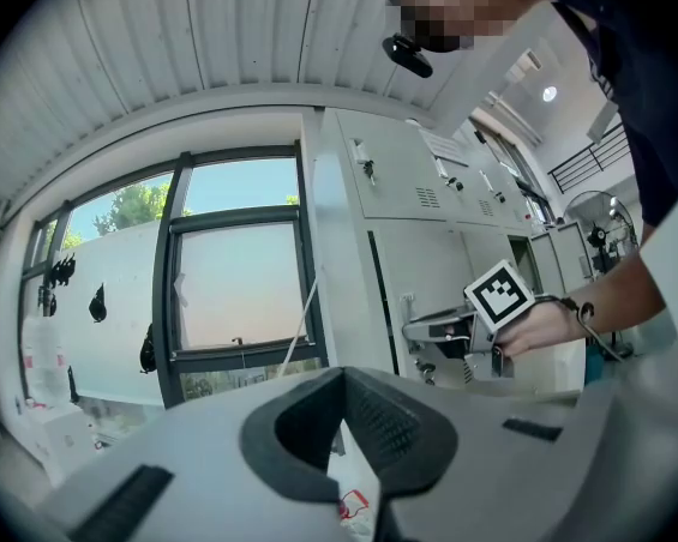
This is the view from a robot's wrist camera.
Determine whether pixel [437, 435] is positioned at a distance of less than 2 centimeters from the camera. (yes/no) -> No
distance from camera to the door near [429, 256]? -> The depth is 39.2 centimeters.
